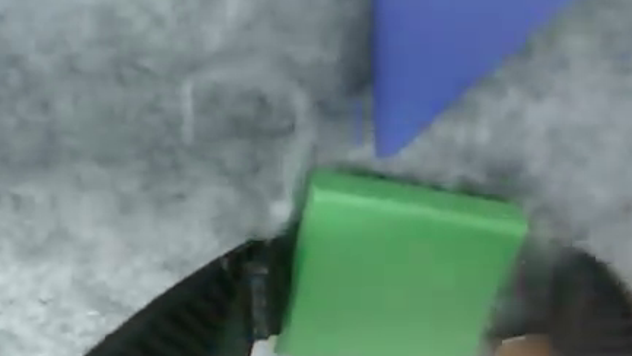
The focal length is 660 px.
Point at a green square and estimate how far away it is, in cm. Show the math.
Pixel: (400, 264)
Edge pixels: (294, 260), (492, 298)
Span in the image = √((492 − 294)² + (298 − 260)²) = 202 px
True span ≈ 3.3 cm
Depth = focal length × true span ÷ span in the image = 660 × 3.3 ÷ 202 = 10.8 cm
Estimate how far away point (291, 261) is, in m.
0.114
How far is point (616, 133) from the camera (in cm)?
10.6
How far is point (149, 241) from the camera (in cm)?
11.6
